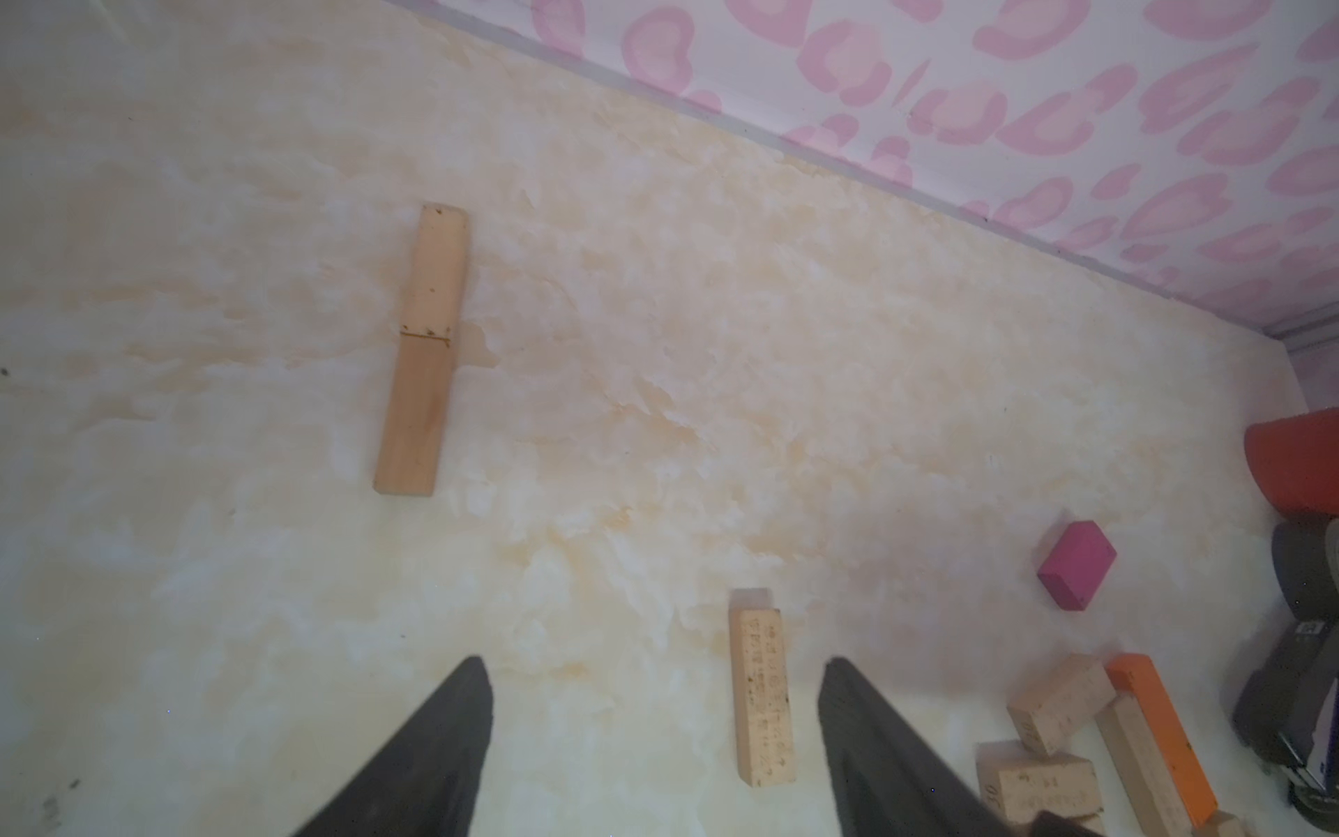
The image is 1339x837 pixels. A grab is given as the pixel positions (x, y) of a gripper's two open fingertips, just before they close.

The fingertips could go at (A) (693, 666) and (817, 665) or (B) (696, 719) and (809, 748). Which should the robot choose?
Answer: A

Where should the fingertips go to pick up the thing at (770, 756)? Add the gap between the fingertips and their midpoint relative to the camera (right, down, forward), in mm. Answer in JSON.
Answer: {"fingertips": [[693, 704], [817, 659]], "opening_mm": 77, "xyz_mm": [55, 133, 250]}

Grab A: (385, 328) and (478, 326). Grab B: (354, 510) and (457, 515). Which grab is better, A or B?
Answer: A

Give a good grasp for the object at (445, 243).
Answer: [[382, 340], [477, 352]]

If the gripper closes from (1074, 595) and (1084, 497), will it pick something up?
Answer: No

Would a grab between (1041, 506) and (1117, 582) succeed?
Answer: Yes

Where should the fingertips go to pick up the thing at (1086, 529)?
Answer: [[1040, 525], [1098, 601]]

